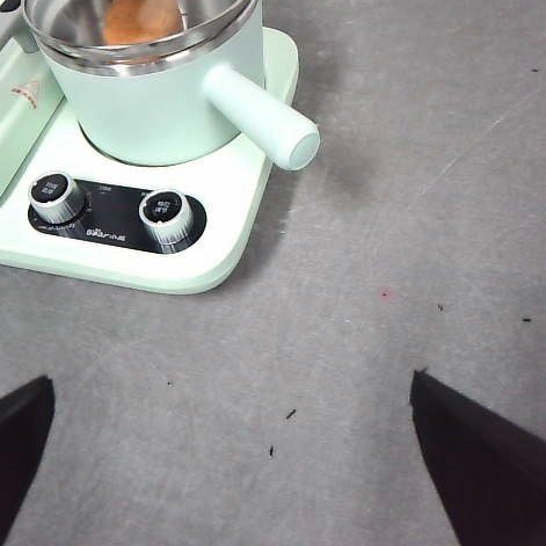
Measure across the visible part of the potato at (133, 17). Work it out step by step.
True size ≈ 5.3 cm
Edge pixels: (103, 17), (181, 17)
Size in the image = 181 − 103 = 78 px
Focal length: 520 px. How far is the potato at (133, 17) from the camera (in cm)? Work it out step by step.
Distance = focal length × true size ÷ size in the image = 520 × 5.3 ÷ 78 = 35.3 cm
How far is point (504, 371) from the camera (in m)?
0.33
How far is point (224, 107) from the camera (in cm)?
32.7
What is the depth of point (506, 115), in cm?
43.4
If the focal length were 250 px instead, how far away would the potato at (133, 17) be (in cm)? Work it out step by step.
Distance = focal length × true size ÷ size in the image = 250 × 5.3 ÷ 78 = 17.0 cm
